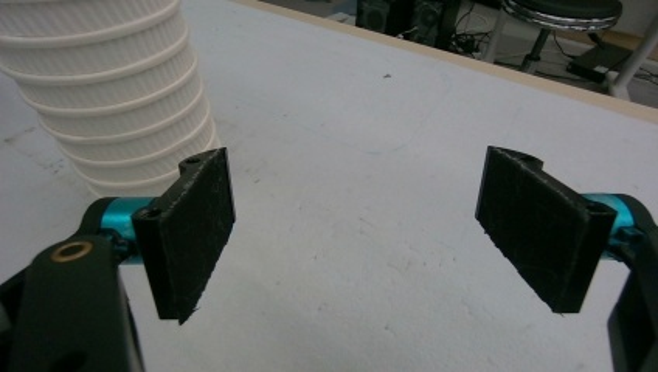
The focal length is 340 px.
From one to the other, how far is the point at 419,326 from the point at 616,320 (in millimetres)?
127

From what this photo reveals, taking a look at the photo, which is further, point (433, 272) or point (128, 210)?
point (433, 272)

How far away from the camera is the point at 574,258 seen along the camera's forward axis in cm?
7.4

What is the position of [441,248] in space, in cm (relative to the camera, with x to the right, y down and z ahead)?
(7.4, 4.0, 21.8)

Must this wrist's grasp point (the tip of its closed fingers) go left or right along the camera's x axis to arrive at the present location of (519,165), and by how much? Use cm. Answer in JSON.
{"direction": "right", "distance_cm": 4.3}

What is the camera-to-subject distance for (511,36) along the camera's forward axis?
1.827 meters

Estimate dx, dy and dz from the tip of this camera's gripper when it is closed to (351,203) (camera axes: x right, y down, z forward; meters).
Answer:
(0.008, 0.004, 0.130)

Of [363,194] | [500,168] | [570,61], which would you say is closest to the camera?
[500,168]

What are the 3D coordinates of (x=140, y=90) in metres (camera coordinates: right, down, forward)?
(-0.081, -0.042, 0.144)

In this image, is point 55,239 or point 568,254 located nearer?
point 568,254

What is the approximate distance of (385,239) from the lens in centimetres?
22.2

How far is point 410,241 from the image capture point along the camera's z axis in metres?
0.222

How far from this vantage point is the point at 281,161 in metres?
0.270

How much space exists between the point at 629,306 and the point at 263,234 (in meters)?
0.188

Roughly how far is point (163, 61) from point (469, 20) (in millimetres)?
2496

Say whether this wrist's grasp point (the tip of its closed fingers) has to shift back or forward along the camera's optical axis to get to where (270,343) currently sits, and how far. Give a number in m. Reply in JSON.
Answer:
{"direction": "forward", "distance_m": 0.064}

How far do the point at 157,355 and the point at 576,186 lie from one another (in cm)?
29.8

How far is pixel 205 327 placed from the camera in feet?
0.595

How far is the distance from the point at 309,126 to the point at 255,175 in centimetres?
7.5

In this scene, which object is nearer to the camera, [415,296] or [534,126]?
[415,296]

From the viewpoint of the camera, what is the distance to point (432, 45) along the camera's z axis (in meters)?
1.670

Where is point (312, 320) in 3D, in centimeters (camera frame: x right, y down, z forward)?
(-0.8, 7.4, 18.5)

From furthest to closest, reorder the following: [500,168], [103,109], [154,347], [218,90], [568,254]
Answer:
[218,90]
[154,347]
[103,109]
[500,168]
[568,254]

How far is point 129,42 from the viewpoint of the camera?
13.2 cm

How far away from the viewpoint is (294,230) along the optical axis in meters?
0.226

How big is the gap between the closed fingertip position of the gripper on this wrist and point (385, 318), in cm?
10.1

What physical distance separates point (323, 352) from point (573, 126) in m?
0.293
